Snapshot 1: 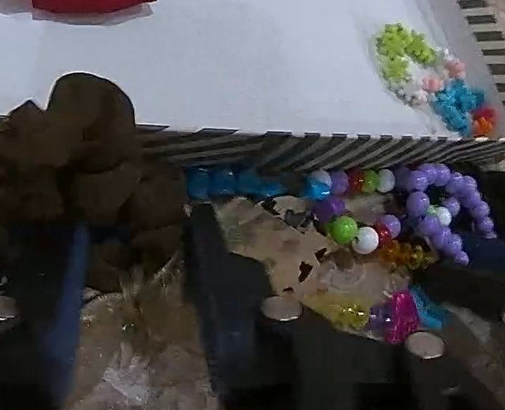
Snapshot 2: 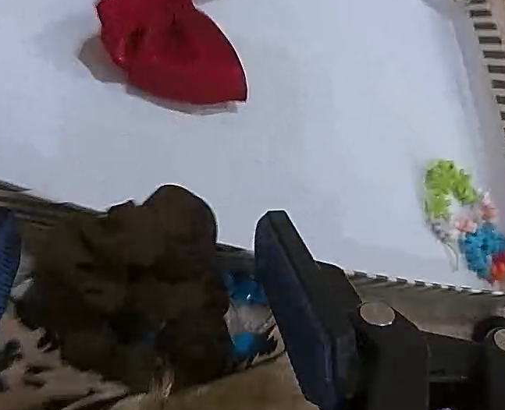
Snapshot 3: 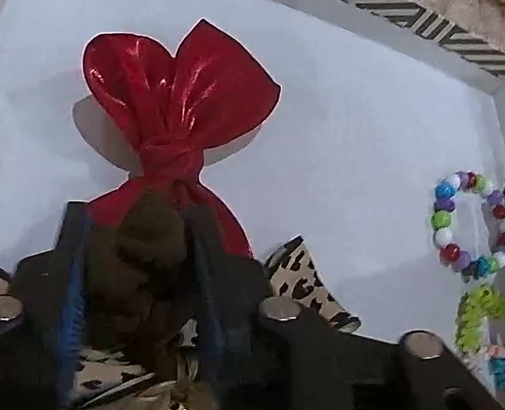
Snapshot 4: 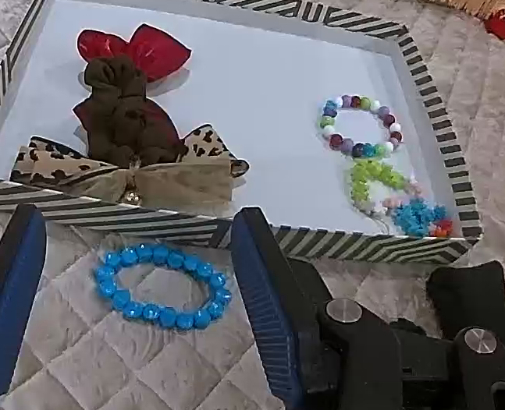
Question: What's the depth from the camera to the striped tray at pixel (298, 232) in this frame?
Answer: 268mm

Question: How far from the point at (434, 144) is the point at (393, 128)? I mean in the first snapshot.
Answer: 42mm

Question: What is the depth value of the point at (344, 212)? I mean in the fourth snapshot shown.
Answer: 326mm

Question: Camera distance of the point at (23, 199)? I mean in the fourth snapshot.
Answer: 240mm

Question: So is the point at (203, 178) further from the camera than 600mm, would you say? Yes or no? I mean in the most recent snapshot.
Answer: No

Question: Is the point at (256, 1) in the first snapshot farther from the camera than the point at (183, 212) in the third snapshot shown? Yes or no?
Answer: Yes

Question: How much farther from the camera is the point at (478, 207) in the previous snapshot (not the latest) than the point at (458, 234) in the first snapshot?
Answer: 69mm

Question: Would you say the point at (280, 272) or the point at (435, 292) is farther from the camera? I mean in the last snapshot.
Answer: The point at (435, 292)

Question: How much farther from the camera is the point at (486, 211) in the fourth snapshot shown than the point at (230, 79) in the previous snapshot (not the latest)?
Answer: 186mm

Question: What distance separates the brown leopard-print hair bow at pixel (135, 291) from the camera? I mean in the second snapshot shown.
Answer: 114mm

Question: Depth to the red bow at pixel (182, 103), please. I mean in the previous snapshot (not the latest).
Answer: 167mm

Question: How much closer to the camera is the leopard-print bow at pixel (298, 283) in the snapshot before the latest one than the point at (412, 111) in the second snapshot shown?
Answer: 79mm

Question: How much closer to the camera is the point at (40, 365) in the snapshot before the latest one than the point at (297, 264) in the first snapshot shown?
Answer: 88mm

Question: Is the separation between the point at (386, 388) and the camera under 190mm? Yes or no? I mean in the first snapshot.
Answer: Yes

